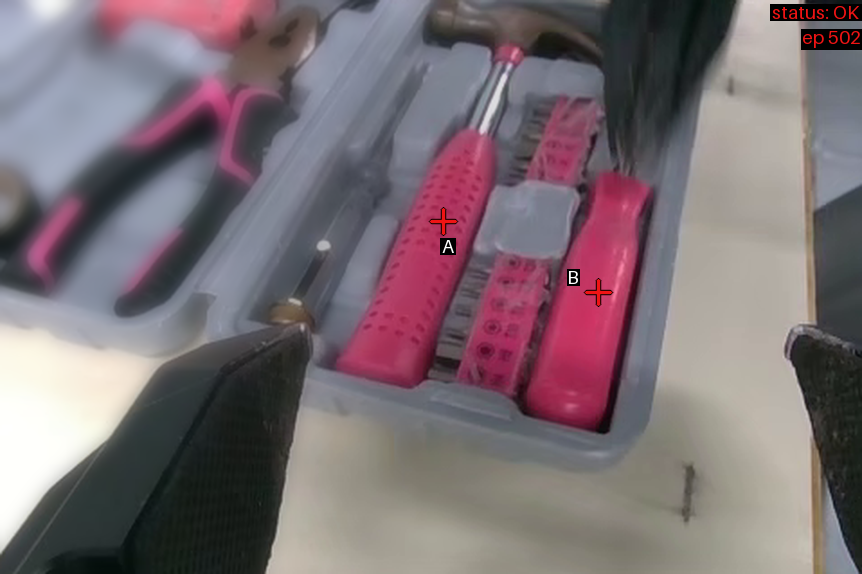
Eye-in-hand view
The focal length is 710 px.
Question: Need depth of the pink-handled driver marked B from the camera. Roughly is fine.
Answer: roughly 8 inches

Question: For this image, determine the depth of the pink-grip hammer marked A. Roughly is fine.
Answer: roughly 9 inches

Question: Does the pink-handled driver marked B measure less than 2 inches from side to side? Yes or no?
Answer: yes

